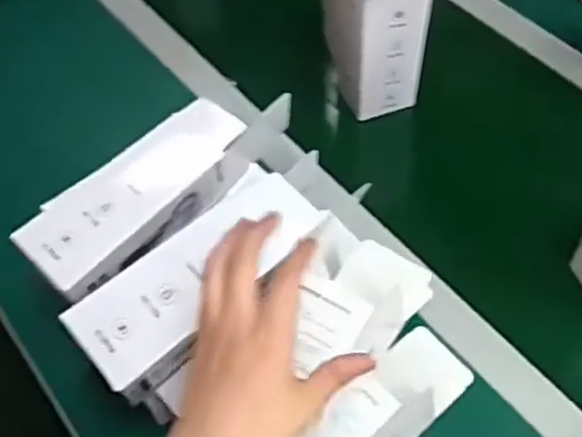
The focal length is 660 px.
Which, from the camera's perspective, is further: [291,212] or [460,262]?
[460,262]

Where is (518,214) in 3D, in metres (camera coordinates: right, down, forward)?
(0.277, -0.005, 0.784)

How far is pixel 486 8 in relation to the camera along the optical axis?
2.528ft

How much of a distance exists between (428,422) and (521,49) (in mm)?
457

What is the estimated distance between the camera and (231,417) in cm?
35.1

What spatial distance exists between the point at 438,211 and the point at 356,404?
1.242 feet

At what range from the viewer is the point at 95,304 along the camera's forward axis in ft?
1.60

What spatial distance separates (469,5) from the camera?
776 millimetres

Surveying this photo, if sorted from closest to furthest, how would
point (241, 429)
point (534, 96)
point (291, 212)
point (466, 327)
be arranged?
1. point (241, 429)
2. point (291, 212)
3. point (466, 327)
4. point (534, 96)

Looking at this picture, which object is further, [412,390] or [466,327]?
[466,327]

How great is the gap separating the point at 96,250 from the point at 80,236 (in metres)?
0.02

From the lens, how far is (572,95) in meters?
0.74

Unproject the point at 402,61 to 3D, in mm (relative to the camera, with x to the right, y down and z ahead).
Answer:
(122, -169, 697)

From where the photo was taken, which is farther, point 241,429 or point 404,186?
point 404,186

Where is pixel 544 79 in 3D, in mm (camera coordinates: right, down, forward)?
(303, -164, 758)

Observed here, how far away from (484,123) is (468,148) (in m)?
0.04

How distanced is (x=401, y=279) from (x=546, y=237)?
282mm

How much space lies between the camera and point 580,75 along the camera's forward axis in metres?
0.73

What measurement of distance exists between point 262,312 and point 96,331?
163 millimetres

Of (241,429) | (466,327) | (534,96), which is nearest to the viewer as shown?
(241,429)

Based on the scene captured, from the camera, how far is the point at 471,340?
60.6 centimetres

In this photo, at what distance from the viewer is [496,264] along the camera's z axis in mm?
795

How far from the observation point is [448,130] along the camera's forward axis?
0.82 metres
